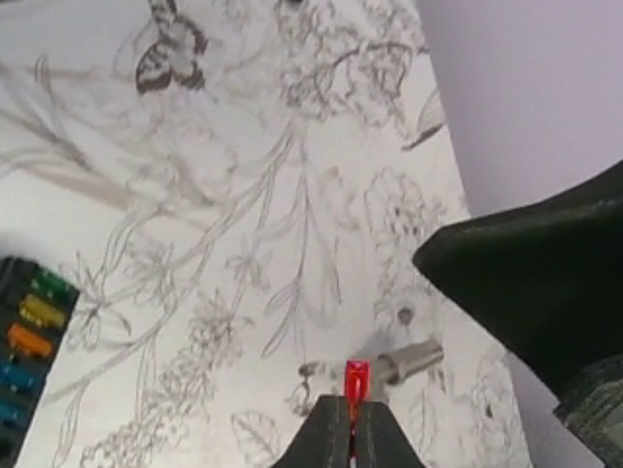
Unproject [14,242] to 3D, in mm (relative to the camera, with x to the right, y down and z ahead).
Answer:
(-144, 5, 381)

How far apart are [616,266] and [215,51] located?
0.36 metres

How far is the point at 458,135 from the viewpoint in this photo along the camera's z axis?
2.642ft

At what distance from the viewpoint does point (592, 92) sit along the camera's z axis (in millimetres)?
748

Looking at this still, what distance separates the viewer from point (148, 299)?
0.43 metres

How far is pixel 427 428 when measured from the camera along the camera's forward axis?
0.62 metres

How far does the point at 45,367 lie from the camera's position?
343 mm

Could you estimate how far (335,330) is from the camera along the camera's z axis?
1.824 feet

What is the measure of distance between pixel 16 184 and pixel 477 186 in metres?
0.52

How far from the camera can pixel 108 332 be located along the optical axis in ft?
1.33

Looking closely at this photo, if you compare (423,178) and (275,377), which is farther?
(423,178)

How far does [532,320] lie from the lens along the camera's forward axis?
228 mm

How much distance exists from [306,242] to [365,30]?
240mm

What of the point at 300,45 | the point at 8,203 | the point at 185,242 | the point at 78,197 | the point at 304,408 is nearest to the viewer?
the point at 8,203

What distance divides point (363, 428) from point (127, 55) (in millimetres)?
392

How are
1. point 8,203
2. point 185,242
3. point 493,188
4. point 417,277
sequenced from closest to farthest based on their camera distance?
1. point 8,203
2. point 185,242
3. point 417,277
4. point 493,188

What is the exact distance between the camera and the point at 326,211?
1.919 feet

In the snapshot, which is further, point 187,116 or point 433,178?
point 433,178

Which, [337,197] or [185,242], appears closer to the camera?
[185,242]

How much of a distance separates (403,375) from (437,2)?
42.8cm

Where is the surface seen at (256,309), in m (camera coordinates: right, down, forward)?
(-0.036, 0.049, 0.498)

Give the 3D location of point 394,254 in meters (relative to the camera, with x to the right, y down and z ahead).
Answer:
(0.070, 0.018, 0.644)

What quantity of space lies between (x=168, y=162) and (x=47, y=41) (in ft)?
0.30
